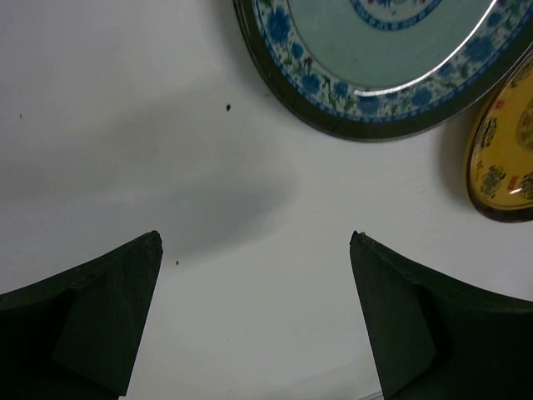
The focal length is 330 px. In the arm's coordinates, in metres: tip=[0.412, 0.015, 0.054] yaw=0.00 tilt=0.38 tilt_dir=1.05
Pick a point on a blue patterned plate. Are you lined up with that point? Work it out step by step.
Blue patterned plate: pixel (375, 58)
Where the gripper would land: (242, 192)
Offset right in the picture ≈ 0.067 m
Offset up in the picture ≈ 0.071 m
Picture right, in the arm's axes = (cos(yaw), sin(yaw)) = (cos(0.00), sin(0.00)) = (1.000, 0.000)
Picture up, in the arm's axes = (-sin(yaw), cos(yaw)) = (0.000, 1.000)
Move = offset right * picture right + offset up * picture up = 0.067 * (1.000, 0.000) + 0.071 * (0.000, 1.000) = (0.067, 0.071) m
New position = tip + move = (0.412, 0.015) + (0.067, 0.071) = (0.479, 0.086) m
Distance to move = sqrt(0.067^2 + 0.071^2) = 0.098 m
Lined up (within 0.02 m)? 0.098 >= 0.02, so no
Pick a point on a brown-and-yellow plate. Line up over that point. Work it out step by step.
Brown-and-yellow plate: pixel (508, 159)
Where the gripper would land: (242, 192)
Offset right in the picture ≈ 0.178 m
Offset up in the picture ≈ 0.005 m
Picture right, in the arm's axes = (cos(yaw), sin(yaw)) = (cos(0.00), sin(0.00)) = (1.000, 0.000)
Picture up, in the arm's axes = (-sin(yaw), cos(yaw)) = (0.000, 1.000)
Move = offset right * picture right + offset up * picture up = 0.178 * (1.000, 0.000) + 0.005 * (0.000, 1.000) = (0.178, 0.005) m
New position = tip + move = (0.412, 0.015) + (0.178, 0.005) = (0.590, 0.020) m
Distance to move = sqrt(0.178^2 + 0.005^2) = 0.178 m
Lined up before moving (within 0.02 m)? 0.178 >= 0.02, so no
